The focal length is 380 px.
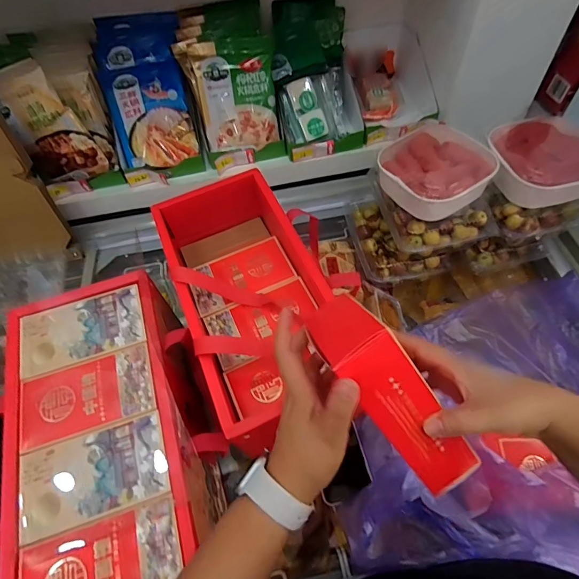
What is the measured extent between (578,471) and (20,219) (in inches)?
36.72

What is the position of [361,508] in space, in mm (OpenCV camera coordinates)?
(101, 306, 535)

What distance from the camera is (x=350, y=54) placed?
924mm

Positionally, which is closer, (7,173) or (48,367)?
(48,367)

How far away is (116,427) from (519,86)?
0.974m

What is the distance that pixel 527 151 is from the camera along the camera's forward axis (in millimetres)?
648

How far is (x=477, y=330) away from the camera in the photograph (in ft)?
2.254

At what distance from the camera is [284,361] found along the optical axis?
12.68 inches

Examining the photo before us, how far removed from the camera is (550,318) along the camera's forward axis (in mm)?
664

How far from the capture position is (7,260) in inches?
30.79

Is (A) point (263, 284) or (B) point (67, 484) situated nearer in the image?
(B) point (67, 484)

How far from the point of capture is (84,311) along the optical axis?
0.532 metres

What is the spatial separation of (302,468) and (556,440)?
0.209 metres

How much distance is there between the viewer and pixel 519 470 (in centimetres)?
51.8

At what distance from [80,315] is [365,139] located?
2.200 feet

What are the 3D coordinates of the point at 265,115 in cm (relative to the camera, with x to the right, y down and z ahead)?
(-5.2, -36.9, 81.1)

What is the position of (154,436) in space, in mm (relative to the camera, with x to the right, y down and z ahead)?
(-158, 171, 447)

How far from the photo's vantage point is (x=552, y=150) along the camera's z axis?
2.084 ft

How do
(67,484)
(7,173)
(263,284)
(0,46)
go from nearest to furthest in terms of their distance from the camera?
(67,484) < (263,284) < (7,173) < (0,46)

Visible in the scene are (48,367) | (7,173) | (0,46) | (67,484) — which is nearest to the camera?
(67,484)

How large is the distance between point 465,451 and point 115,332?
0.437 meters

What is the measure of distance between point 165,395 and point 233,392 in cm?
9.0

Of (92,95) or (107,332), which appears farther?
(92,95)
